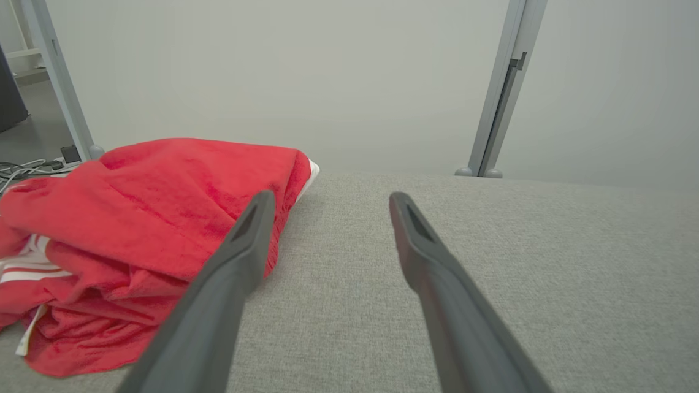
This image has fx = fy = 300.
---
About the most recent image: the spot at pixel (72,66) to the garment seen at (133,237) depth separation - 48.2 cm
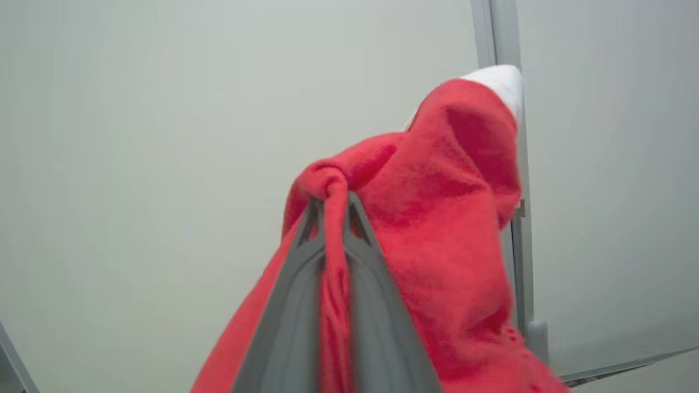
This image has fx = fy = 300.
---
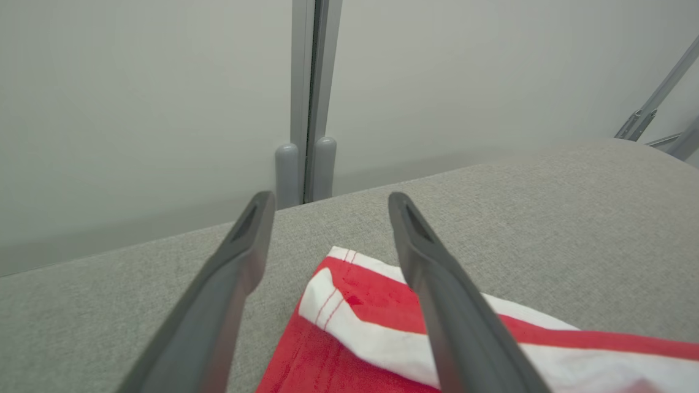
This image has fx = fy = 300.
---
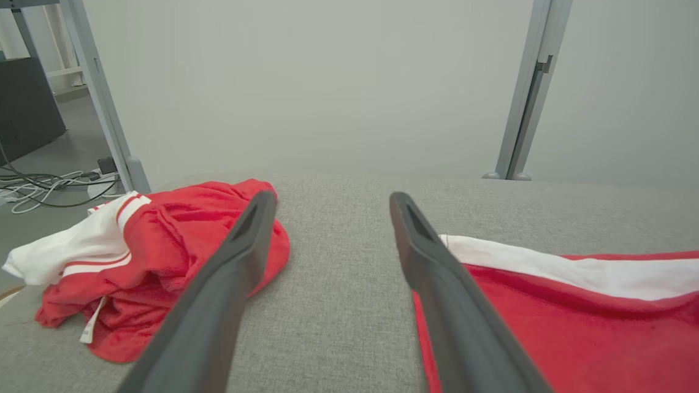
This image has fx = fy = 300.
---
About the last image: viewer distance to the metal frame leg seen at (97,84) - 74.0 cm
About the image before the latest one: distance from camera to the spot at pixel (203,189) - 46.6 cm
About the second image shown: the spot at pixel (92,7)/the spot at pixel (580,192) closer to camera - the spot at pixel (92,7)
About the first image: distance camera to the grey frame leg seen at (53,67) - 66.4 cm
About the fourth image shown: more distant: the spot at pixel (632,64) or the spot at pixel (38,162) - the spot at pixel (38,162)
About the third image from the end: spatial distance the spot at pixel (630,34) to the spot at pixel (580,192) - 26.6 cm
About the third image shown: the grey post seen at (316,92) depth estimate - 43.2 cm
